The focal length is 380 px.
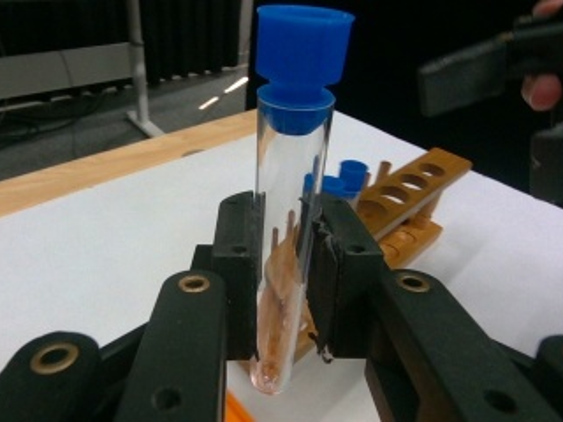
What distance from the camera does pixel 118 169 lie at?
0.46 meters

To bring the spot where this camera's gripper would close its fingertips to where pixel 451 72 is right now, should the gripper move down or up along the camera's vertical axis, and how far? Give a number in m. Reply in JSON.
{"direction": "up", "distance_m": 0.076}

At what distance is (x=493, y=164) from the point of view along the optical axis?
91.3cm

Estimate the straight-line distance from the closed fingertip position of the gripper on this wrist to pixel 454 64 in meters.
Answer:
0.14

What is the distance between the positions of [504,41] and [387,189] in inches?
4.75

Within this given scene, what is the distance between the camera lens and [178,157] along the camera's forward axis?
0.49 meters

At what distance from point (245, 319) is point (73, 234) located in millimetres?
304

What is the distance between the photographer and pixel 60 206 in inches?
13.91

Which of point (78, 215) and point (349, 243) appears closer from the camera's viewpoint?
point (349, 243)

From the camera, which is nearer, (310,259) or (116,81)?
(310,259)

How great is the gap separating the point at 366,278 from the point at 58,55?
69.93 inches

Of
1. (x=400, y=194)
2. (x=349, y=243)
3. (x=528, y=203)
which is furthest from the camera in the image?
(x=528, y=203)

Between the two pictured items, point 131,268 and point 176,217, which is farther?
point 176,217

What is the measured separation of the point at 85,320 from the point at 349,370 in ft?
0.61

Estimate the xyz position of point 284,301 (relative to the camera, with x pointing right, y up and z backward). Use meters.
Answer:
(0.000, -0.021, -0.087)

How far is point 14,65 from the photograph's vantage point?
53.97 inches

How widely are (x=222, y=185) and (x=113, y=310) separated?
0.622ft

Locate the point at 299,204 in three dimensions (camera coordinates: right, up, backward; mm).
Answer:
(3, 1, -72)

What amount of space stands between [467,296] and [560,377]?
304mm

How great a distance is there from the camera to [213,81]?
2524 millimetres

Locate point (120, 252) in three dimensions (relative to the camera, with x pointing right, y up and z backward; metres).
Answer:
(-0.139, -0.036, -0.317)

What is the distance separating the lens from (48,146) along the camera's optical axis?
162.2 centimetres

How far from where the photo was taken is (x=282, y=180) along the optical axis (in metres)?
0.07

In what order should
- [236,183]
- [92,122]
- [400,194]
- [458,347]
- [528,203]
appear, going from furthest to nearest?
[92,122] → [528,203] → [236,183] → [400,194] → [458,347]

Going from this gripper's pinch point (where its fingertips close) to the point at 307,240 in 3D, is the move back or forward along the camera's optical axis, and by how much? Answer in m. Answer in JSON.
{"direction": "back", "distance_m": 0.035}

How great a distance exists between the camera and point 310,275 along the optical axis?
8.9 centimetres

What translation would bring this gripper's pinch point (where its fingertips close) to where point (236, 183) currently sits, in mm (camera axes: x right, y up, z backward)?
(-49, 38, -311)
